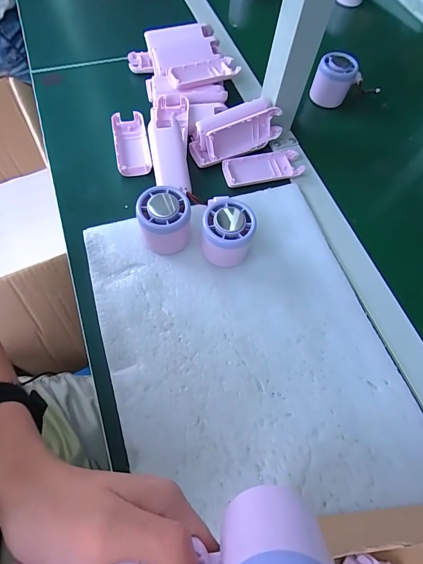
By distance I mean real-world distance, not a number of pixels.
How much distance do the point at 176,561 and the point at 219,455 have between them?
5.87 inches

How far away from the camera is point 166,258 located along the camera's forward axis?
36.5 centimetres

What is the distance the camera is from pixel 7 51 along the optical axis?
0.847 m

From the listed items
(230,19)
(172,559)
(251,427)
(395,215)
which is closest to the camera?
(172,559)

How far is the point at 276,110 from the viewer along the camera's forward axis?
419mm

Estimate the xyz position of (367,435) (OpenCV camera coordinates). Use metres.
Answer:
(0.145, 0.143, 0.306)

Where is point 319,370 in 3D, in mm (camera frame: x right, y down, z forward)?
(108, 88, 328)

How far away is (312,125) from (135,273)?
405 mm

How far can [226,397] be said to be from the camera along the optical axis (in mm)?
310

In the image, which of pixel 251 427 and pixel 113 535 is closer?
pixel 113 535

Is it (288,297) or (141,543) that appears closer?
(141,543)

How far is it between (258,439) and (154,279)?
0.617ft

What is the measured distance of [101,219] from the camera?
385 millimetres

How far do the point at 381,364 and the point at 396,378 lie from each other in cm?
1.8

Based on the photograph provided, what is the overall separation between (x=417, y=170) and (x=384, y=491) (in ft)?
2.362

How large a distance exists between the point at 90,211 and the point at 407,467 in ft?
1.390

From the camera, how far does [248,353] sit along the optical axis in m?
0.329

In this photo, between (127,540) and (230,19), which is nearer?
(127,540)

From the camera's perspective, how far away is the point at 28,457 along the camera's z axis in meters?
0.184

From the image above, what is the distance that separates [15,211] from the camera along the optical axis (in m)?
0.798

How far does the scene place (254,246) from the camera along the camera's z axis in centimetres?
37.9

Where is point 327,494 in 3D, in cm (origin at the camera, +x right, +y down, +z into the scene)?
(10.0, 18.4, 28.5)

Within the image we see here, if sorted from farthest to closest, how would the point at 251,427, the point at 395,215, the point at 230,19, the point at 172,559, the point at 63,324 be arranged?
1. the point at 395,215
2. the point at 230,19
3. the point at 63,324
4. the point at 251,427
5. the point at 172,559
